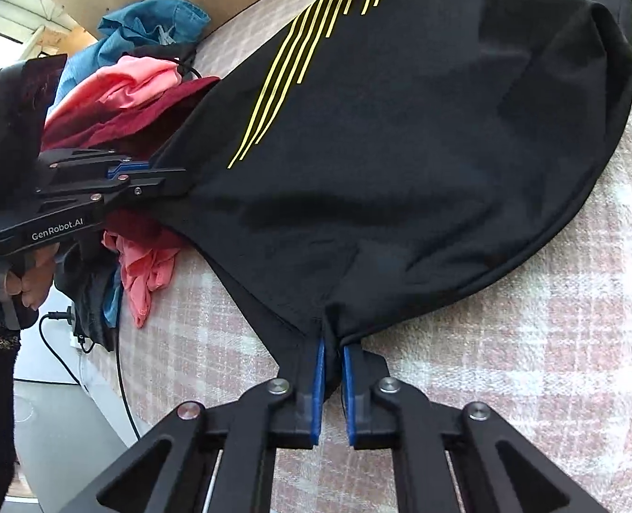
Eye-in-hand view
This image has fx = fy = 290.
**Question:** Say the depth of the shorts at <404, 150>. Measure in centimeters. A rough figure will do. Reply in plain English.
**Answer:** The shorts at <404, 150> is at a depth of 12 cm.

**Question:** By how much does the camera's distance to the spot at pixel <89, 163> exceed its distance to the spot at pixel <563, 244>? Measure in centimeters. A rough figure will do. Reply in plain English.
**Answer:** From the viewpoint, the spot at pixel <89, 163> is farther than the spot at pixel <563, 244> by approximately 4 cm.

**Question:** Tell me the distance between the spot at pixel <563, 244> and the shorts at <404, 150>. Measure in centimeters. A rough figure will do. Reply in plain English.
**Answer:** Straight-line distance, the spot at pixel <563, 244> to the shorts at <404, 150>: 8 cm.

**Question:** how much further is the spot at pixel <412, 26> than the spot at pixel <571, 211> from the cam
Measure in centimeters. A rough figure will do. Reply in plain English.
**Answer:** Along the optical axis, the spot at pixel <412, 26> is offset behind the spot at pixel <571, 211> by 4 cm.

